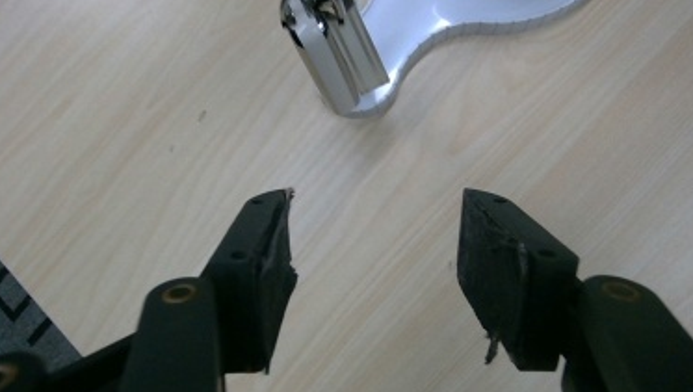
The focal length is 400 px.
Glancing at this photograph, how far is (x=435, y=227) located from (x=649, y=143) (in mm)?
141

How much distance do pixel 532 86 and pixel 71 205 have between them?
340mm

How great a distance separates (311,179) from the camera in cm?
27.8

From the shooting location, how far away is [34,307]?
0.968 m

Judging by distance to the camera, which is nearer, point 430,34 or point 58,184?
point 430,34

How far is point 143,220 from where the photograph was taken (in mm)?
292

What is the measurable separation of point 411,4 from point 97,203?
0.266 meters

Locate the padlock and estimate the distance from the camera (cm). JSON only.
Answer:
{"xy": [326, 39], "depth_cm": 19.8}

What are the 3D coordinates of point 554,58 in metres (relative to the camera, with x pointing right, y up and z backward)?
(0.135, 0.089, -0.260)

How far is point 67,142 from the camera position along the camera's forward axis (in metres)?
0.304

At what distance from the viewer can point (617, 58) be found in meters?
0.255

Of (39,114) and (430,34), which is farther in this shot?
(39,114)

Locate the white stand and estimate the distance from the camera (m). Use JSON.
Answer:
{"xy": [480, 0], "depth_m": 0.256}

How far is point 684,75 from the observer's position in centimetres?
24.9

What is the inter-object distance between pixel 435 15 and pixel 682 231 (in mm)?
202

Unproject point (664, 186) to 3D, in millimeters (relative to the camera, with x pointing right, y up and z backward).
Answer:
(195, 6, -247)

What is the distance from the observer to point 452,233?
0.863 ft

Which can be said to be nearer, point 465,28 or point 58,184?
point 465,28

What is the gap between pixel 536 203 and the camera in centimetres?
25.7
